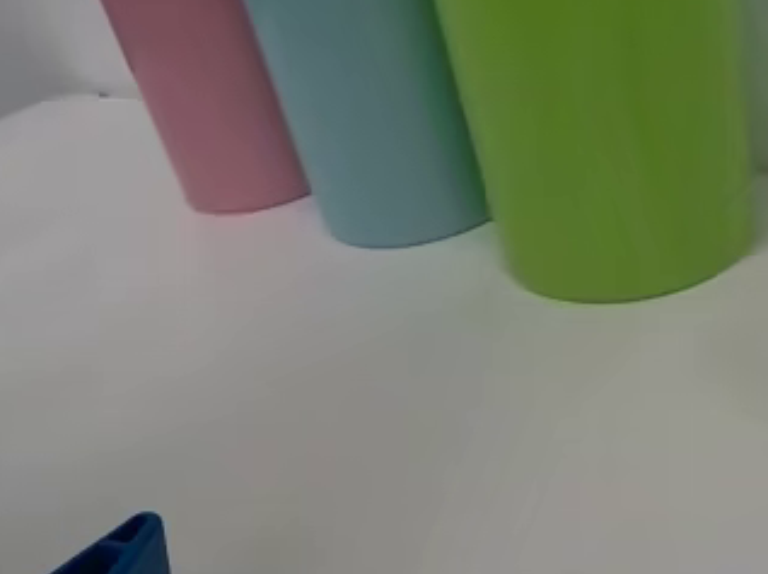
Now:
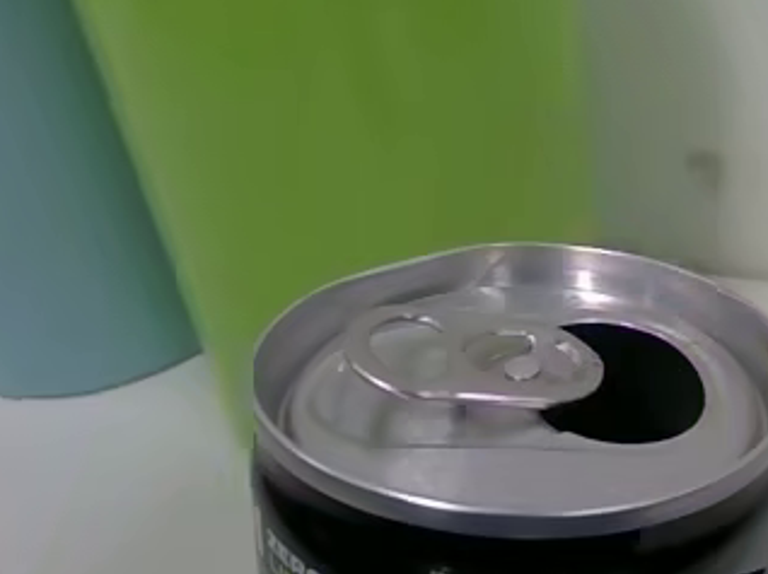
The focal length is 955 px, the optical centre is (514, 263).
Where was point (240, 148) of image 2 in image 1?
[524, 76]
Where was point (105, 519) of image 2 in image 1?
[427, 313]
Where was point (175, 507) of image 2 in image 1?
[469, 307]
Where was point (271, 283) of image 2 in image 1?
[537, 159]
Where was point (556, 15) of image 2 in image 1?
out of view
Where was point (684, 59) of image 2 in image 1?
out of view
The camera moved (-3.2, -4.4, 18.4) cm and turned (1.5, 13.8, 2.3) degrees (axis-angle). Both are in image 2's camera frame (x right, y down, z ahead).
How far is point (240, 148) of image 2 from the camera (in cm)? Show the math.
Same point in image 1: (524, 76)
Lens distortion: small
Without the rotation = (524, 76) rotated by (-1.5, -13.8, -2.3) degrees = (283, 102)
Disparity in y = 102 − 148 = -46 px
Pixels from centre = 102 − 263 = -161 px
Depth = (focal length × move down − pixels from centre × move ahead) ÷ disparity = (955 × (-4.4) − (-161) × 18.4) ÷ (-46) = (-4202 − (-2962.4)) ÷ (-46) = -1239.6 ÷ (-46) = 26.9 cm
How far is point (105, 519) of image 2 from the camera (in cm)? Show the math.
Same point in image 1: (427, 313)
Lens distortion: small
Without the rotation = (427, 313) rotated by (-1.5, -13.8, -2.3) degrees = (188, 350)
Disparity in y = 350 − 519 = -169 px
Pixels from centre = 350 − 263 = 87 px
Depth = (focal length × move down − pixels from centre × move ahead) ÷ disparity = (955 × (-4.4) − 87 × 18.4) ÷ (-169) = (-4202 − 1600.8) ÷ (-169) = -5802.8 ÷ (-169) = 34.3 cm
